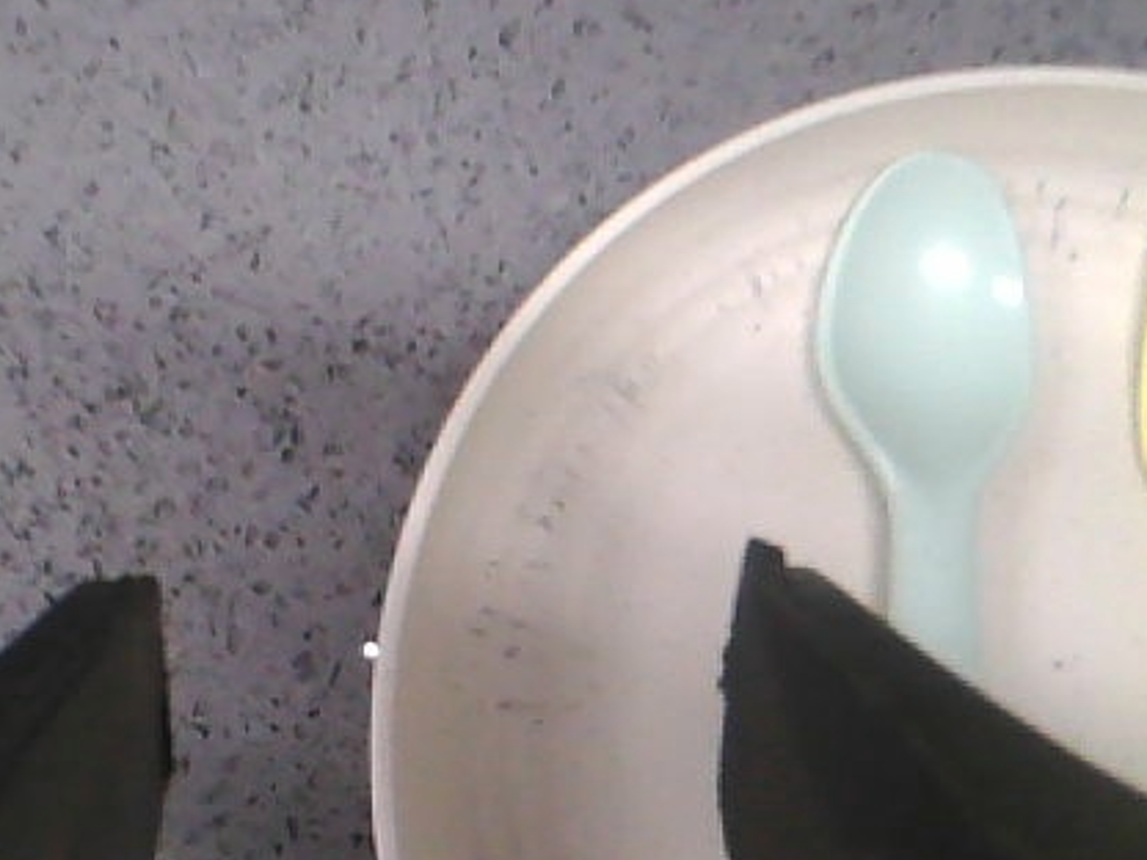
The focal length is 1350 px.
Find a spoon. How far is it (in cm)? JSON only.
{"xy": [925, 332], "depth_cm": 21.4}
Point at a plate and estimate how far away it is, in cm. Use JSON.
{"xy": [638, 428], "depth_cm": 21.6}
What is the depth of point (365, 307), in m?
0.23
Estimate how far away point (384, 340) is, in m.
0.23
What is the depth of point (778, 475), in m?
0.22
